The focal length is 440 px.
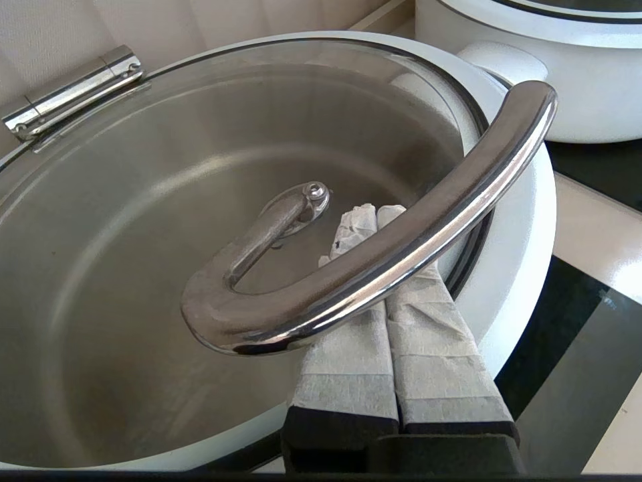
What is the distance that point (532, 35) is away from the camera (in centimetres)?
33.2

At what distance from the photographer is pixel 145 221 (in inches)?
13.58

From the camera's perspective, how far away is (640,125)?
373 mm

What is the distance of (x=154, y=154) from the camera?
1.155 feet

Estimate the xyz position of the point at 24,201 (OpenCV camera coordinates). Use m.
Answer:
(-0.194, -0.026, 0.292)

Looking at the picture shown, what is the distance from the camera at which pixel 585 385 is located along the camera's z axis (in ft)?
0.921

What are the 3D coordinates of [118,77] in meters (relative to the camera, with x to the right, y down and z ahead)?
(-0.163, -0.132, 0.359)

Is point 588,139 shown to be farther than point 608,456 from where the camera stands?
Yes

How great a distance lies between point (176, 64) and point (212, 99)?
0.057 metres

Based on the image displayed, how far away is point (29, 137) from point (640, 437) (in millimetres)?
463

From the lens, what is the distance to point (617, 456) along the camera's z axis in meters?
0.254

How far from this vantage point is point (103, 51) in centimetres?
37.8

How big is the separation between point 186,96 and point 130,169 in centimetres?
7.2

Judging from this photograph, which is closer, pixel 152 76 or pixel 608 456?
pixel 608 456

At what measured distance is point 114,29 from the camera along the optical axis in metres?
0.375

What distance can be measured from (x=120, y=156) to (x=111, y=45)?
0.363 feet

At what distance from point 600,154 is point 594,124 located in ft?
0.113

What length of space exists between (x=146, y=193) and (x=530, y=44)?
33.0 centimetres

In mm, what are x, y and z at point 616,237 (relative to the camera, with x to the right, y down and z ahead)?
(241, -2, 342)

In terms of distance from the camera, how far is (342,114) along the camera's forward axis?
12.03 inches
